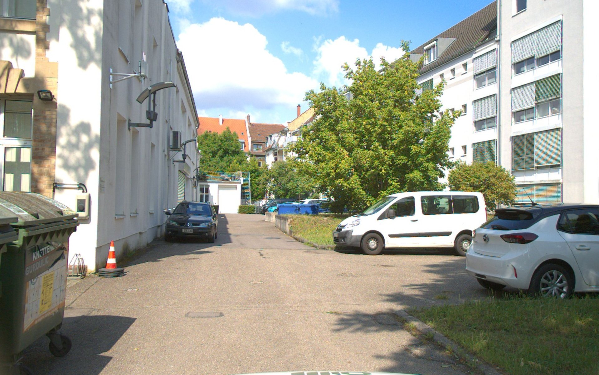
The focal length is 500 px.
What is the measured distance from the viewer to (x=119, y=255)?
37.4ft

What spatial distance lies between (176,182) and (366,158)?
11.2 meters

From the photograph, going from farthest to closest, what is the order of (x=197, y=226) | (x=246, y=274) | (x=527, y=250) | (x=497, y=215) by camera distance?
(x=197, y=226), (x=246, y=274), (x=497, y=215), (x=527, y=250)

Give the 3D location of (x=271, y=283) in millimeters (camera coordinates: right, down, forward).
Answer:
(-573, 1653, 8808)

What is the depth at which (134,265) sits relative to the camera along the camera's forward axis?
11.6 metres

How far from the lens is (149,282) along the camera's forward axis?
8.89 m

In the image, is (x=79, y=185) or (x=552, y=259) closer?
(x=552, y=259)

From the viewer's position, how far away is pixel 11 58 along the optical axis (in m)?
10.2

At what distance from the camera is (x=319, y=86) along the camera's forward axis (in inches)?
1046

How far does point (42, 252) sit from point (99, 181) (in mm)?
6765

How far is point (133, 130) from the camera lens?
13.1m

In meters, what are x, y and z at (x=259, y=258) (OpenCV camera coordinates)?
(-1.21, 1.87, 13.47)

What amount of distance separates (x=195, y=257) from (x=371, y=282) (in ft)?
20.2

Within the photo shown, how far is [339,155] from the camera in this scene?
24.1 meters

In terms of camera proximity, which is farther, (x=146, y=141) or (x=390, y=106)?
(x=390, y=106)

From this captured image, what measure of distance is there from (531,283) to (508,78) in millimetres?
30359

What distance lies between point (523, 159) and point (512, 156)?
115cm

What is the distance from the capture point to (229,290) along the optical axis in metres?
8.17

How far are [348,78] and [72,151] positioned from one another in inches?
698

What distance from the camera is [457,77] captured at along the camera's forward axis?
4038cm

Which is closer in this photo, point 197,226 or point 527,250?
point 527,250

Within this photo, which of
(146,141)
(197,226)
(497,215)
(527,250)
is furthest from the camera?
(197,226)

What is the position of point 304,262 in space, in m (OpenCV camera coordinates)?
(0.00, 1.82, 12.32)
